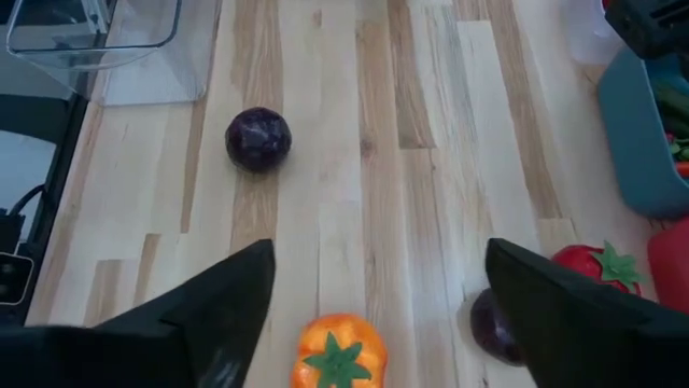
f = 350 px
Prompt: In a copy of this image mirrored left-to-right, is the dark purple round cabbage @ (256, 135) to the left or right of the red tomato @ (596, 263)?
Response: right

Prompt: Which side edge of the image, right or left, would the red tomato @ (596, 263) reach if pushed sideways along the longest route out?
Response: left

